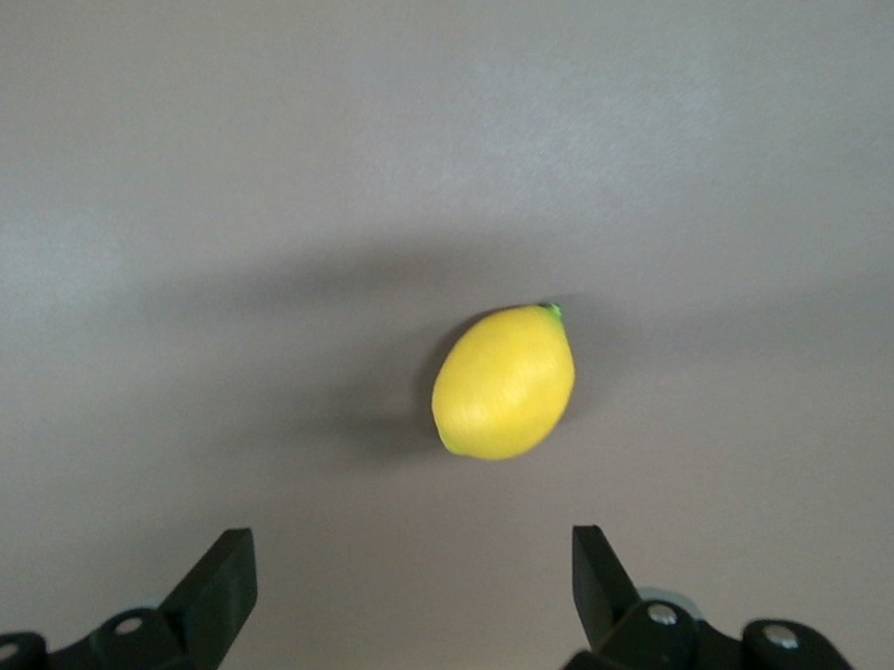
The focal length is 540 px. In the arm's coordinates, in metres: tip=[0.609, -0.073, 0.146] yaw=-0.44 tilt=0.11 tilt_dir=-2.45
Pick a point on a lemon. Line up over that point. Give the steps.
Lemon: at (503, 384)
Going straight down, the gripper lands at: (434, 420)
Offset right in the picture ≈ 0.032 m
Offset up in the picture ≈ 0.021 m
Picture right, in the arm's axes = (cos(yaw), sin(yaw)) = (cos(-0.44), sin(-0.44)) = (0.905, -0.426)
Picture up, in the arm's axes = (-sin(yaw), cos(yaw)) = (0.426, 0.905)
Move = offset right · picture right + offset up · picture up = 0.032 · (0.905, -0.426) + 0.021 · (0.426, 0.905) = (0.038, 0.005) m
Target = tip + move = (0.609, -0.073) + (0.038, 0.005) = (0.647, -0.068) m
Length of the move = √(0.038² + 0.005²) = 0.038 m
Lined up to begin with (within 0.02 m)? 0.038 ≥ 0.02, so no
